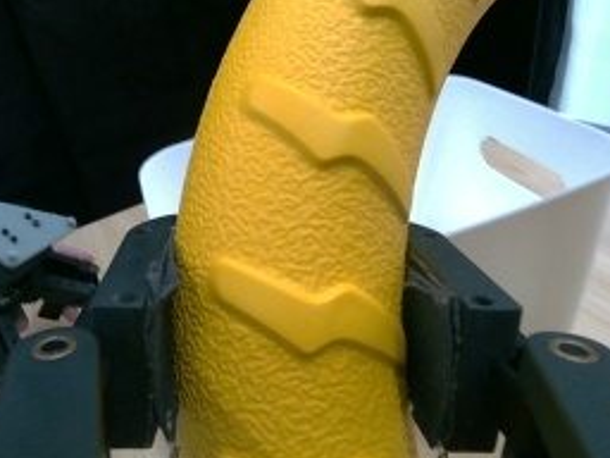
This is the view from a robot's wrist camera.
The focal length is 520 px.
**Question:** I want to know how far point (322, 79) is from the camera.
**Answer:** about 76 millimetres

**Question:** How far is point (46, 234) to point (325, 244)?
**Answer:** about 311 millimetres

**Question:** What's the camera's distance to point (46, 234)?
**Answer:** about 331 millimetres

